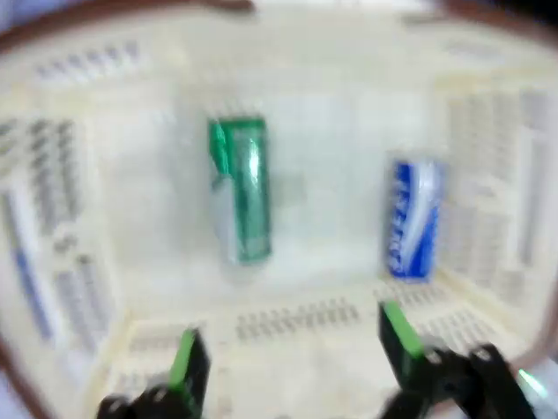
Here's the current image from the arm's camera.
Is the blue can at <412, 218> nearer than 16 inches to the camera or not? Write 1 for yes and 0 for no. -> 1
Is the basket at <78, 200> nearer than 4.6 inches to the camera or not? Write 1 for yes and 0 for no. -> 0
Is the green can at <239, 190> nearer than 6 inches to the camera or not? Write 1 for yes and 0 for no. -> 0
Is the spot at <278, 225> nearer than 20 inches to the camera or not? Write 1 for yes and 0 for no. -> 1
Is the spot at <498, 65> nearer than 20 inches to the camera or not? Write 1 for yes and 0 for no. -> 1
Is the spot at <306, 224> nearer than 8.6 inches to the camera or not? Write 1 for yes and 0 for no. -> 0
